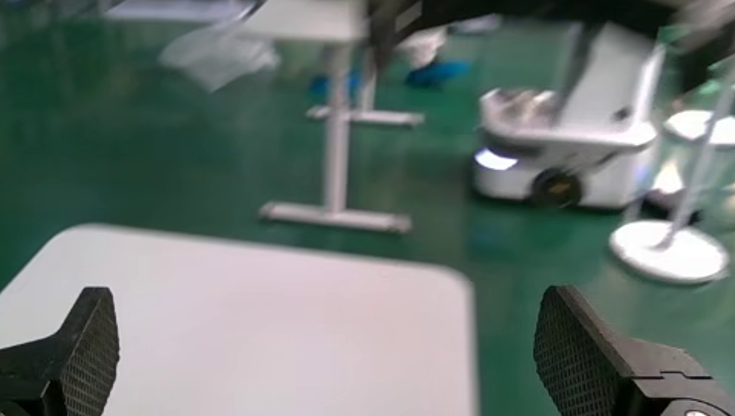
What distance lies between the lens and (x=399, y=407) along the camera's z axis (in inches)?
25.81

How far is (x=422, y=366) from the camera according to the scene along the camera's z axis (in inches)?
27.95

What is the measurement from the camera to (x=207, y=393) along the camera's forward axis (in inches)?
25.24

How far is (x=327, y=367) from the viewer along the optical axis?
69.4 cm

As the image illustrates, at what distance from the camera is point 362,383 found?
0.68 m

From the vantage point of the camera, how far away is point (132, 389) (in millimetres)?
634

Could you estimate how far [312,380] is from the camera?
67.4cm
